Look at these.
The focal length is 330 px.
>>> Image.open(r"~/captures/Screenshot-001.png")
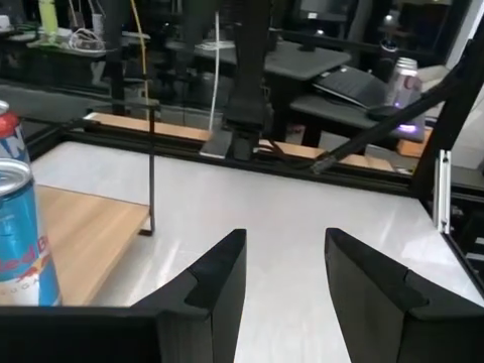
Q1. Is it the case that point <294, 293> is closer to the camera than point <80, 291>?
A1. nope

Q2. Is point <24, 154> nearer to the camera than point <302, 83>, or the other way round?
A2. point <24, 154>

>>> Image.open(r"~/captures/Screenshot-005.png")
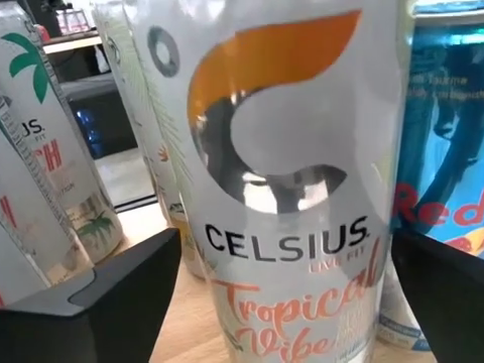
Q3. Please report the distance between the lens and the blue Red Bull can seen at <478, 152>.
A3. ~8.2 cm

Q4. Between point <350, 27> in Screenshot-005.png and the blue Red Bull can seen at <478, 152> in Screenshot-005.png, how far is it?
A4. ~5.8 cm

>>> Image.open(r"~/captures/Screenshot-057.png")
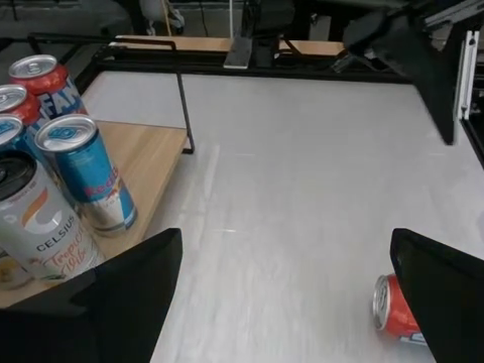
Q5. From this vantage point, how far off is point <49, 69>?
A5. ~40.1 cm

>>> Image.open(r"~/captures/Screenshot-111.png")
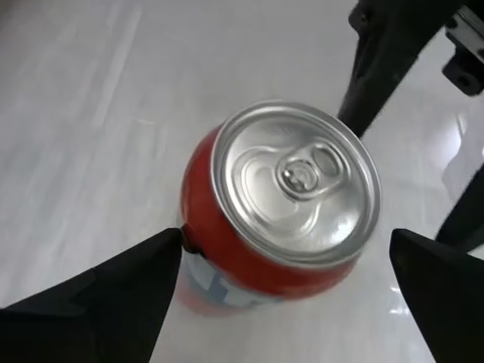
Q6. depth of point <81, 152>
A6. ~20.7 cm

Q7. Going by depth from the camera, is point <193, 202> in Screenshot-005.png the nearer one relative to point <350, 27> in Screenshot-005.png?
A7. nope

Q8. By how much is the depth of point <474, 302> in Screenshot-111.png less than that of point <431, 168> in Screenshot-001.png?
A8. 53.9 cm

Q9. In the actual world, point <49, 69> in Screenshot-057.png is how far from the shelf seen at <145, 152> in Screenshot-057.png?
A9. ~15.0 cm

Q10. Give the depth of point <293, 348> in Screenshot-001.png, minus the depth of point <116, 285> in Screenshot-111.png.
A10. 26.1 cm

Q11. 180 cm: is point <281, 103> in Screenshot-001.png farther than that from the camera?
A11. nope

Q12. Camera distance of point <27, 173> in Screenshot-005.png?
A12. ~12.8 cm

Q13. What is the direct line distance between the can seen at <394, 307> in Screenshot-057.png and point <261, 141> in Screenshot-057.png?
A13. ~33.1 cm

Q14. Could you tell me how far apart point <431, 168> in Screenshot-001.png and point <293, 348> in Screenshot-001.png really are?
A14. ~46.1 cm

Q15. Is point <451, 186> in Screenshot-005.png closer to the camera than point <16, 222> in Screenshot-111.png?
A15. yep

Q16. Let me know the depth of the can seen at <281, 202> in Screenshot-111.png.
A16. ~8.4 cm

